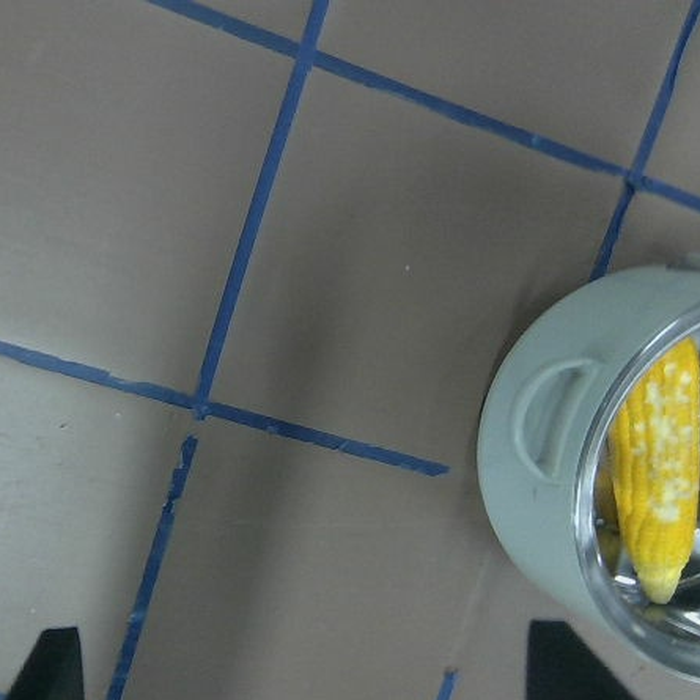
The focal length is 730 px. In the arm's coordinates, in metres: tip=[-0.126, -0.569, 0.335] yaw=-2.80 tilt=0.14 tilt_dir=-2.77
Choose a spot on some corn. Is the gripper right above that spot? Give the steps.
Corn: pixel (655, 449)
Where the gripper would land: (195, 413)
Offset right in the image ≈ 0.268 m
Offset up in the image ≈ -0.019 m
Image right, in the arm's axes = (cos(yaw), sin(yaw)) = (cos(-2.80), sin(-2.80)) = (-0.942, -0.335)
Image up, in the arm's axes = (-sin(yaw), cos(yaw)) = (0.335, -0.942)
Move = offset right × image right + offset up × image up = 0.268 × (-0.942, -0.335) + (-0.019) × (0.335, -0.942) = (-0.259, -0.072) m
Goal = tip + move = (-0.126, -0.569) + (-0.259, -0.072) = (-0.385, -0.641) m
Length of the move = √((-0.259)² + (-0.072)²) = 0.269 m
Lined up (within 0.02 m)? 0.269 ≥ 0.02, so no
